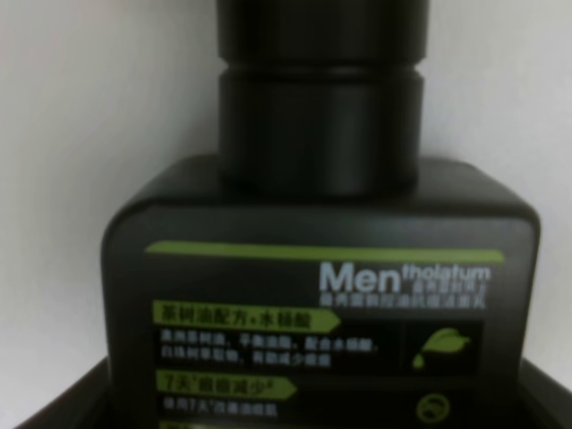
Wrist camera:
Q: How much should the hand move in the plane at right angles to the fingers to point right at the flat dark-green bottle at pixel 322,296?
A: right 0.1 cm, up 3.9 cm
